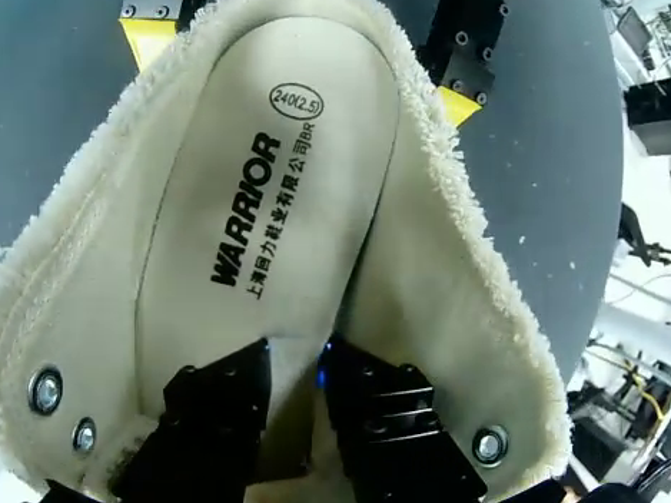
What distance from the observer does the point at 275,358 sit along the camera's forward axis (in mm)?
96

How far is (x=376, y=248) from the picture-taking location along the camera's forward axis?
96 mm

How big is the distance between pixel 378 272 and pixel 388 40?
0.073 m

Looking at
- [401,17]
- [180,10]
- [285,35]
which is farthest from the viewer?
[401,17]

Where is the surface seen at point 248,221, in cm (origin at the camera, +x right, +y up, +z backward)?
(-2.6, 0.9, -8.9)

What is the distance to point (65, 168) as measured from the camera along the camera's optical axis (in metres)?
0.092

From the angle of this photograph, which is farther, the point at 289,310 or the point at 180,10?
the point at 289,310

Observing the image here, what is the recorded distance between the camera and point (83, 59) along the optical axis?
84 millimetres

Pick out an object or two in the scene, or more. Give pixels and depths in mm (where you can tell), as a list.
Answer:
- pale insole [261, 215]: 89 mm
- fleece-lined shoe [59, 315]

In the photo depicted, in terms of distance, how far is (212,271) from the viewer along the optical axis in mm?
88

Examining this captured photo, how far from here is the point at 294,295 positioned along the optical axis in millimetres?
95

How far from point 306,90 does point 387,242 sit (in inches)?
2.10

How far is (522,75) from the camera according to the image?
4.86 inches

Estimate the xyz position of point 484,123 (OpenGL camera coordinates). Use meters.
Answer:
(0.072, 0.058, -0.122)

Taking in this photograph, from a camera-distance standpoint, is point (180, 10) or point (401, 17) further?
point (401, 17)

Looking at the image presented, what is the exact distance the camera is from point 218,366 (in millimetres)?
78

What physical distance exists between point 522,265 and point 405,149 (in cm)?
10.2

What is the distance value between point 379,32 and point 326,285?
83 mm
